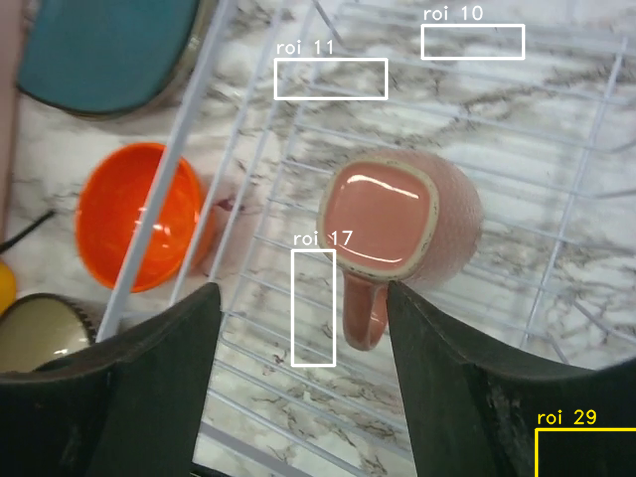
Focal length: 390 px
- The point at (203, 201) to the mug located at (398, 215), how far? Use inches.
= 6.6
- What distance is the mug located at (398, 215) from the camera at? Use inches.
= 5.9
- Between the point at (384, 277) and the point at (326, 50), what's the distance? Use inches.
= 9.5
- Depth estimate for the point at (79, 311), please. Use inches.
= 11.4
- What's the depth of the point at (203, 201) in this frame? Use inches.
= 10.8
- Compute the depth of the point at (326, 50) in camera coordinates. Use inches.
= 12.6
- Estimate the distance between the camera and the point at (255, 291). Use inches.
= 12.2
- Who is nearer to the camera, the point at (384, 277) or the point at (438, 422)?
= point at (438, 422)
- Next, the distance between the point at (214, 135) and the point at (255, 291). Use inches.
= 5.6
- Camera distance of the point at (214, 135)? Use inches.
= 13.4
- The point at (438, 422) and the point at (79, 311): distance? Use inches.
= 11.4
